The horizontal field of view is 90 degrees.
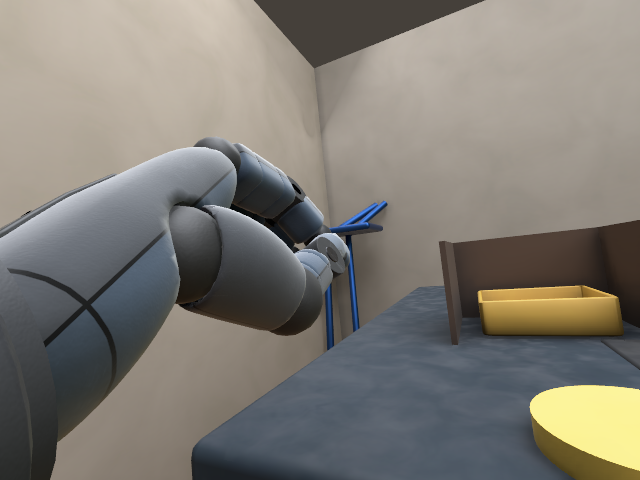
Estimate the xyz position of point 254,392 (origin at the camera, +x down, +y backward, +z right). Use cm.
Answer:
(67.3, -140.5, -28.9)

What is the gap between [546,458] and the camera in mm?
192

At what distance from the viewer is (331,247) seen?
0.132m

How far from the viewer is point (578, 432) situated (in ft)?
0.605

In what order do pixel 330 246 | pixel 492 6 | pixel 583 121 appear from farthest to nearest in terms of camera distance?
pixel 492 6
pixel 583 121
pixel 330 246

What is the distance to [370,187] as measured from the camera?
226.1 centimetres

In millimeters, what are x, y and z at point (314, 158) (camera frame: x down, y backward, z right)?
(-585, -2284, -39)

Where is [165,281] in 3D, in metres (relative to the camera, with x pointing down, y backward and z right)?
(0.008, -0.060, -0.029)

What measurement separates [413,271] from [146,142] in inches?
66.35

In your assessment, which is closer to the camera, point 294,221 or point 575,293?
point 294,221

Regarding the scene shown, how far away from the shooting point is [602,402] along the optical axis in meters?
0.215

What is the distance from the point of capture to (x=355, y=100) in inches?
91.61

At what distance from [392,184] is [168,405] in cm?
178.3

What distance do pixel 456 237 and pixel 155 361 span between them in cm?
175.4

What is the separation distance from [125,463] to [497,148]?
225.0 centimetres

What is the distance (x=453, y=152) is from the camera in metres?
2.029

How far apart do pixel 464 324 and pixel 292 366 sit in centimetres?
132.3

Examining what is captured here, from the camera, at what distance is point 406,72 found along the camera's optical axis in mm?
2171

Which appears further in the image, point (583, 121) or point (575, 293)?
point (583, 121)

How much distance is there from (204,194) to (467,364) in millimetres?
375

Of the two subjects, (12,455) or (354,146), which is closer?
(12,455)

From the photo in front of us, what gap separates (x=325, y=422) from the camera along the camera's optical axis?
0.859 feet

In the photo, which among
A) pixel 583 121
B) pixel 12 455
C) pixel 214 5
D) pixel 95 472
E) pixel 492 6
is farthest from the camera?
pixel 492 6
